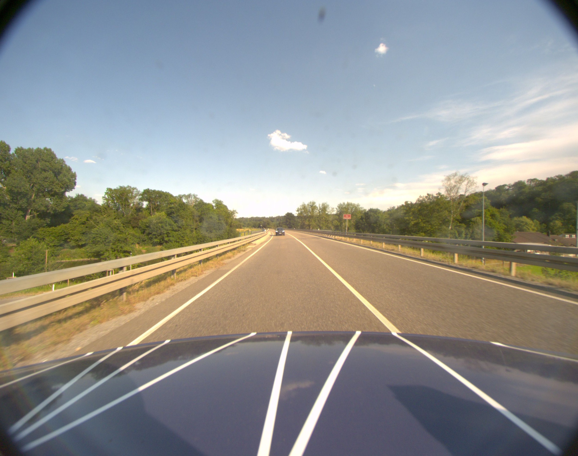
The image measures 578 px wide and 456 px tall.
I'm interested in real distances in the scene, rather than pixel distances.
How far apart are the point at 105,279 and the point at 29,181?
95837mm

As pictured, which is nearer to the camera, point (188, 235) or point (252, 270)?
point (252, 270)

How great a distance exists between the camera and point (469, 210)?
153ft

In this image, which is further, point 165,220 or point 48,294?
point 165,220

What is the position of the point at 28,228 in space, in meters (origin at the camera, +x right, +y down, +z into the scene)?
(-76.70, -0.51, 59.48)

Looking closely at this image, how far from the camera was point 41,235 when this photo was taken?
194ft

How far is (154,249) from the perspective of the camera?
243ft

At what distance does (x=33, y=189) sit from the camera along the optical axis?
66.7m

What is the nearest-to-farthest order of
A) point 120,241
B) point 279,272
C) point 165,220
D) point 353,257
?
point 279,272 < point 353,257 < point 120,241 < point 165,220

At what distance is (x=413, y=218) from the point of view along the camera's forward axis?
122ft

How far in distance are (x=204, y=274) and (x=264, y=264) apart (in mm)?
2673

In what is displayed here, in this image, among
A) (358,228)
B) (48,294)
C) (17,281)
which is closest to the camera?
(48,294)

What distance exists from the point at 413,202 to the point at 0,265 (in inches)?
2541

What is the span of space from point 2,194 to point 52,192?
9815mm

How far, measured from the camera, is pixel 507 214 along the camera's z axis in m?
45.6

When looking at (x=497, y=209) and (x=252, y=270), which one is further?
(x=497, y=209)

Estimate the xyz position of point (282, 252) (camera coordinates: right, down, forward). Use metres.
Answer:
(-0.50, 1.52, 13.69)

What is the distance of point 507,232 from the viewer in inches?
1777

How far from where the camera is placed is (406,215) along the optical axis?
127 ft

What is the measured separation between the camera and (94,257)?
213 feet

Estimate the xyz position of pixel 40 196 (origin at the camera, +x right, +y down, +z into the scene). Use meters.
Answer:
(-81.78, -11.18, 66.53)

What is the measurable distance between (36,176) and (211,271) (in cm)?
9811

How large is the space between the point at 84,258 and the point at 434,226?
95.0 metres
